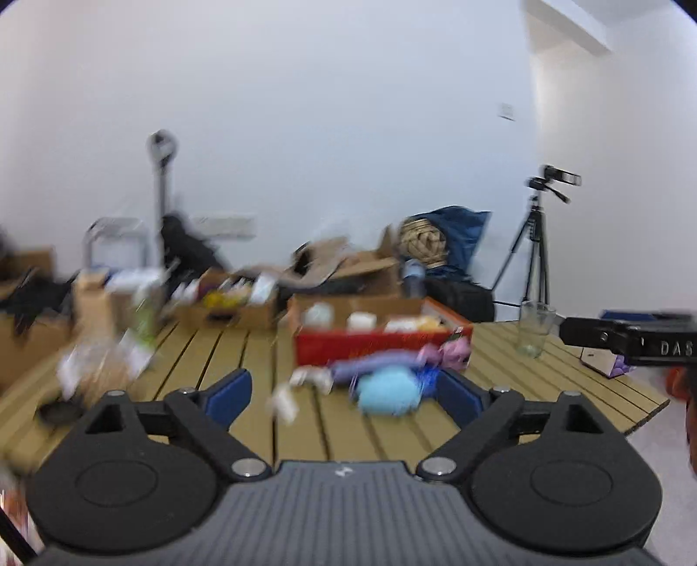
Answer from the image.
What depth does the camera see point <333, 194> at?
124.6 centimeters
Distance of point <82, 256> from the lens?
105.5 centimeters
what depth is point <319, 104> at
114.7 centimeters
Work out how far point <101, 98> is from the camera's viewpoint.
90.9 centimeters
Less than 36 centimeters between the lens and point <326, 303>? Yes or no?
no
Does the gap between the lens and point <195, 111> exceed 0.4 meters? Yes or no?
yes
